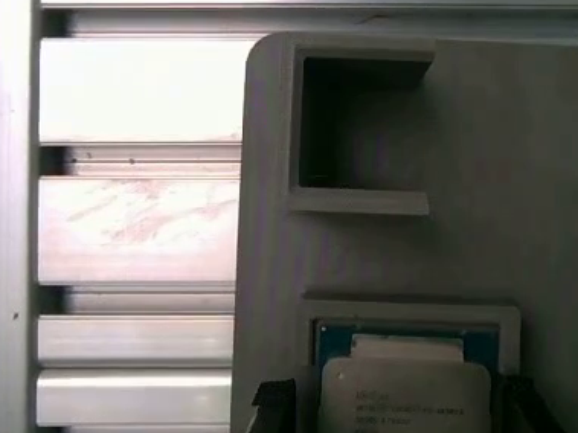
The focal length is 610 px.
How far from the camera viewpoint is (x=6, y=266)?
0.605 ft

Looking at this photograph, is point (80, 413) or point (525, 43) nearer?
point (525, 43)

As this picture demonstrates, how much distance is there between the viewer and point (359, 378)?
154 millimetres

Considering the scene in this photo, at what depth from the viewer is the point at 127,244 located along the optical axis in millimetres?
181

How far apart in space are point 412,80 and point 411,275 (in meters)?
0.053

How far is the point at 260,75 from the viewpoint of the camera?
16.8cm

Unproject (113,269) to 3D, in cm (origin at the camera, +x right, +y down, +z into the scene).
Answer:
(-4.9, 1.5, 18.2)

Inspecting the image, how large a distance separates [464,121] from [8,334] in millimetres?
143

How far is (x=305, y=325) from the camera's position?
0.158 metres

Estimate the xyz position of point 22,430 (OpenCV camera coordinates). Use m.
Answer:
(-0.075, 0.060, 0.187)

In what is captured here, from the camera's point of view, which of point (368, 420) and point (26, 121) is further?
point (26, 121)

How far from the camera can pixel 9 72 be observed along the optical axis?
0.594 ft

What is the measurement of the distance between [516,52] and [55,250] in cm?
14.2

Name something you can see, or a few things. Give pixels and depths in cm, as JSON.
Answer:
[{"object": "grey tray", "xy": [561, 142], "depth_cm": 15.9}]

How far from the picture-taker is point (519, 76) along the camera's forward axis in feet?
0.525

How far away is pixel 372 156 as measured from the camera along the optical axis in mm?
166

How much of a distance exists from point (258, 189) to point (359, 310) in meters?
0.043
